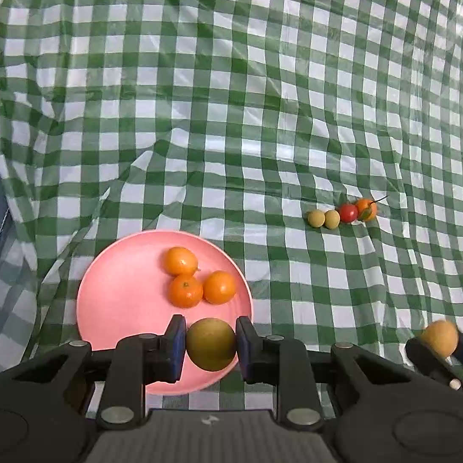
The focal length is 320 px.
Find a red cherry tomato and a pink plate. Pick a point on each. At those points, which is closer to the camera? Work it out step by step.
Red cherry tomato: at (347, 210), depth ≈ 46.6 cm
Pink plate: at (122, 300), depth ≈ 35.2 cm
Compare the depths: 35.2 < 46.6
Closer: pink plate
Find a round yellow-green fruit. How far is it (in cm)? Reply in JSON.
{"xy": [210, 339], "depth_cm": 12.4}
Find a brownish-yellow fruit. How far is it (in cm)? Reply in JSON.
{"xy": [441, 335], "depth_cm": 15.5}
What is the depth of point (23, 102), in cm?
34.8
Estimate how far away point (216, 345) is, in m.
0.124
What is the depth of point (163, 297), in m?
0.364
